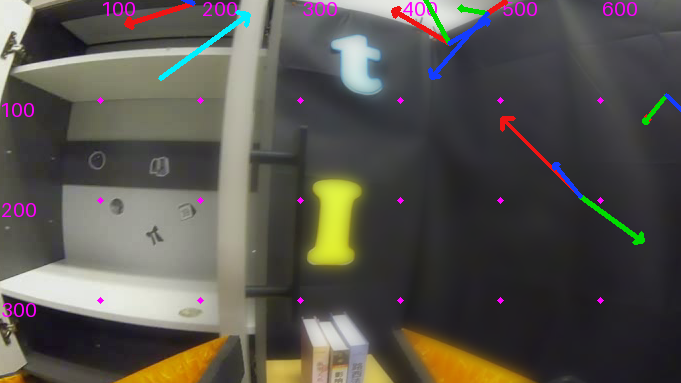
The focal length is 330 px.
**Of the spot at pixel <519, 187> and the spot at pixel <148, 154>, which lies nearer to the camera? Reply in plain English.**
That would be the spot at pixel <148, 154>.

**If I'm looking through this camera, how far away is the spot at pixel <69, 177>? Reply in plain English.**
Around 20.5in.

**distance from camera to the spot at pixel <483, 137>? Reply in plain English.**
Close to 36.1in.

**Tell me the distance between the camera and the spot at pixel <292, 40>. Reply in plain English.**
36.9in.

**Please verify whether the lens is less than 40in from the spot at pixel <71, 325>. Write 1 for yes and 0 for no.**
1

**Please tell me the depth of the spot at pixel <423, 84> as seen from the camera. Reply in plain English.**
Depth: 43.0in.

